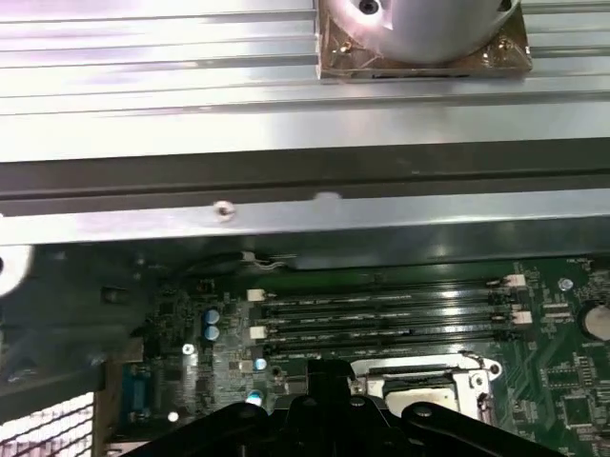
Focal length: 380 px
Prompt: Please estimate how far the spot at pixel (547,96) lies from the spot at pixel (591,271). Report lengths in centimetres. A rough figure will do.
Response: About 14 cm.

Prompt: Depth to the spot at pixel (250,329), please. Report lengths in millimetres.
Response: 205 mm or so.

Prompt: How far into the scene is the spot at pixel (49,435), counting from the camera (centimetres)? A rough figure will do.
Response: Around 15 cm.

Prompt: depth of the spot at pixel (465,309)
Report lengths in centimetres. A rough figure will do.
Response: Roughly 22 cm from the viewpoint.

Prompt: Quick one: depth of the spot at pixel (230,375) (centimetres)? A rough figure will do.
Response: 22 cm or so.

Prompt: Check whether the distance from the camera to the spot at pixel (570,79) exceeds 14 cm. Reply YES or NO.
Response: YES

